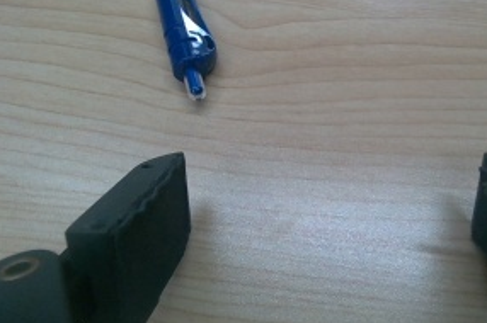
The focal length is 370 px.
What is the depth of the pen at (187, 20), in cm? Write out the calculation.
Physical size ≈ 1.4 cm
Opposite edges: (163, 27), (202, 17)
Size in the image = √((202 − 163)² + (27 − 17)²) = 40 px
Distance = focal length × physical size ÷ size in the image = 370 × 1.4 ÷ 40 = 12.9 cm
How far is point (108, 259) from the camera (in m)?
0.061
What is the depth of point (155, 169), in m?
0.082
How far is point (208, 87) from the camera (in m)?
0.127
